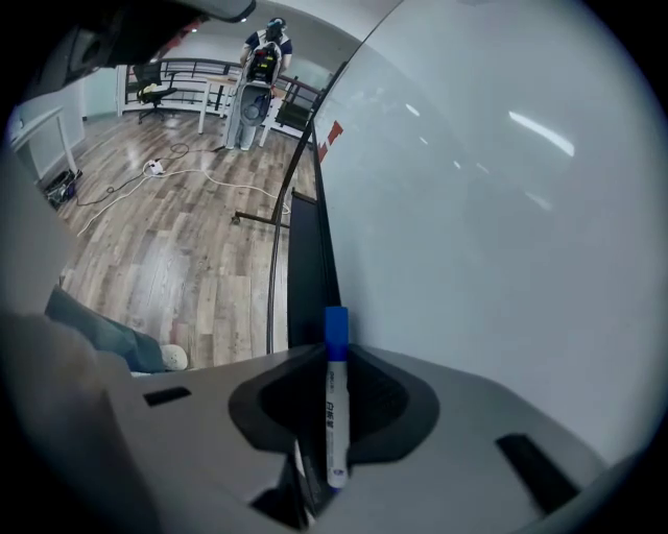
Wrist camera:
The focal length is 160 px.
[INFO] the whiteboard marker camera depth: 9.4 centimeters.
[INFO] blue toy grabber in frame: 0.
